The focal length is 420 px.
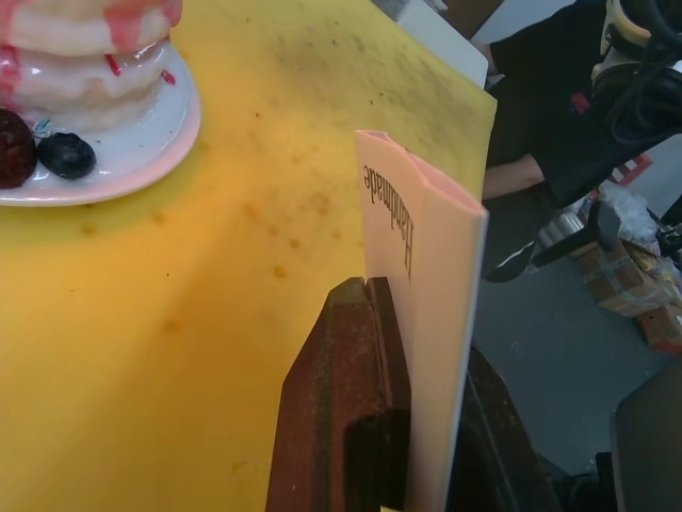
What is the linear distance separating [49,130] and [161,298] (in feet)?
0.19

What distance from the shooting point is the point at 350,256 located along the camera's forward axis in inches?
7.54

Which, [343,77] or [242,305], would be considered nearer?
[242,305]

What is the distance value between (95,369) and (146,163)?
0.07 metres

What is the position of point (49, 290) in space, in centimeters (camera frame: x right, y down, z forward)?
(-8.0, 1.0, 11.4)

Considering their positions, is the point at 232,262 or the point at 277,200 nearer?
the point at 232,262

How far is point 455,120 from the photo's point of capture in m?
0.35

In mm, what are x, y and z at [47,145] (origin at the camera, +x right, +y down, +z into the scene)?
(-82, -31, 117)

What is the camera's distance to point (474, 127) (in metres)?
0.37

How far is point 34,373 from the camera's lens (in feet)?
0.34

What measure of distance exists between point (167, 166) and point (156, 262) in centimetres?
3.6

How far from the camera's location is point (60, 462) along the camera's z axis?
0.320ft

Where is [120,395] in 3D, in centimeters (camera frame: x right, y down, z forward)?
(-5.8, 3.8, 11.1)

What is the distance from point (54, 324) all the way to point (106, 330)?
12 millimetres

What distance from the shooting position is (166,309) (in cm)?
13.0

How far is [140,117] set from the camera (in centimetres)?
14.5

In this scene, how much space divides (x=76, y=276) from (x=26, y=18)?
2.59 inches

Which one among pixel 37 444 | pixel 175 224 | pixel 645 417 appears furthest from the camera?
pixel 645 417

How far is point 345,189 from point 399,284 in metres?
0.15

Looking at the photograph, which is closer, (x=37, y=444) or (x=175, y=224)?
(x=37, y=444)

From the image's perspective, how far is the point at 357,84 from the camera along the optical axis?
0.29 metres

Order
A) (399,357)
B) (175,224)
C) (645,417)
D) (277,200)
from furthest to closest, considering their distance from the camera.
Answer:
1. (645,417)
2. (277,200)
3. (175,224)
4. (399,357)

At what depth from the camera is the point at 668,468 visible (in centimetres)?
19.2
